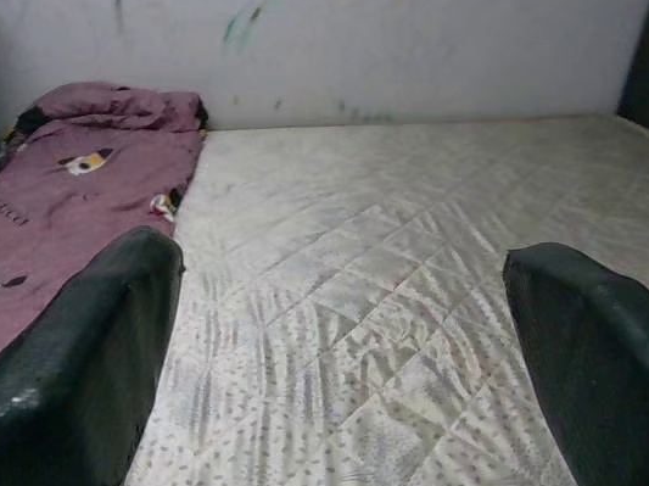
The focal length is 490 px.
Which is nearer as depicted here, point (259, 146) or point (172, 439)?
point (172, 439)

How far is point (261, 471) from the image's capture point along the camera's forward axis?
0.534 m

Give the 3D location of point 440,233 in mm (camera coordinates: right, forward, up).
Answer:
(218, 951, 19)

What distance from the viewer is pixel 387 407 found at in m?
0.607

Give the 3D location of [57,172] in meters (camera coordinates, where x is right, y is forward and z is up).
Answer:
(-0.609, 1.107, 0.161)

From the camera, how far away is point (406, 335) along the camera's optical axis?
713mm

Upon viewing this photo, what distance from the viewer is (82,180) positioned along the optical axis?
1.076 meters

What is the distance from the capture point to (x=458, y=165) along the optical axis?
1.233 m

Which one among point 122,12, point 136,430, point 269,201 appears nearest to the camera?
point 136,430

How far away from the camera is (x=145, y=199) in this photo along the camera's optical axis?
3.271ft

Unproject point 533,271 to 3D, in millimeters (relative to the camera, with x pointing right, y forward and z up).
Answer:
(39, 93, -5)

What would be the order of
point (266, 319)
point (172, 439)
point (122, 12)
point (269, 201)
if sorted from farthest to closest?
point (122, 12), point (269, 201), point (266, 319), point (172, 439)

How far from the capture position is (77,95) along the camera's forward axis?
1294mm

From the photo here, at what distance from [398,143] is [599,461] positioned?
4.364 ft

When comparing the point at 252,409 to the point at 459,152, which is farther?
the point at 459,152

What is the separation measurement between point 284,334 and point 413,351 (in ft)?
0.596

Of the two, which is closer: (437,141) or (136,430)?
(136,430)

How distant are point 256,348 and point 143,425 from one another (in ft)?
2.034

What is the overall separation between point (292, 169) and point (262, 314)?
1.760 feet

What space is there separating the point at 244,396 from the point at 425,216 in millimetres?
549

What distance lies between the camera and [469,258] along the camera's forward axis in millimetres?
879

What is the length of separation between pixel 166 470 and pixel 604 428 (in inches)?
21.64

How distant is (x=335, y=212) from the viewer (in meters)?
1.015
